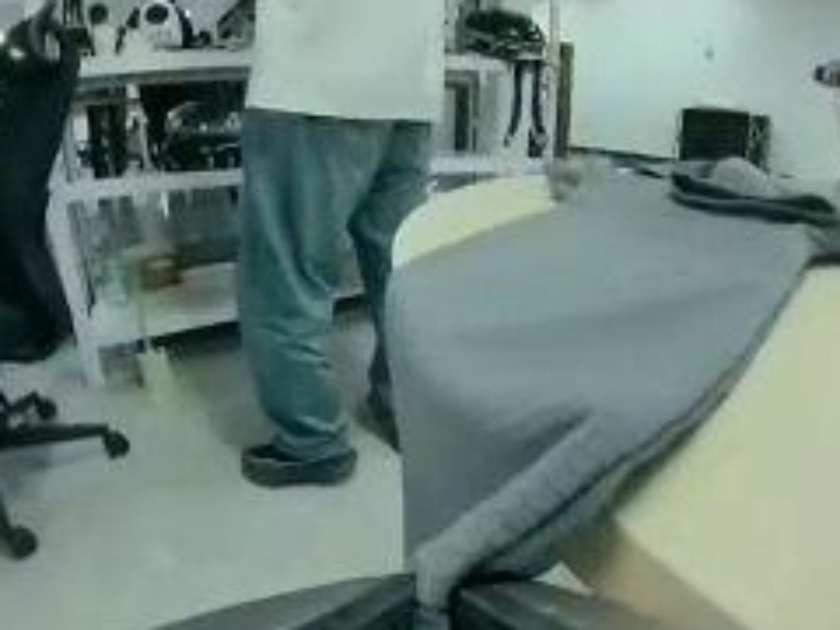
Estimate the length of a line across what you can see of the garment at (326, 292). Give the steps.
Physical size ~ 72.9 cm
Endpoints: (315, 458), (338, 119)
Size in the image = sqrt((338 - 315)**2 + (458 - 119)**2) = 340 px
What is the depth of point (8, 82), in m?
1.08
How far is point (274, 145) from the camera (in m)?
0.95
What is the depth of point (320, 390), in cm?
113.4
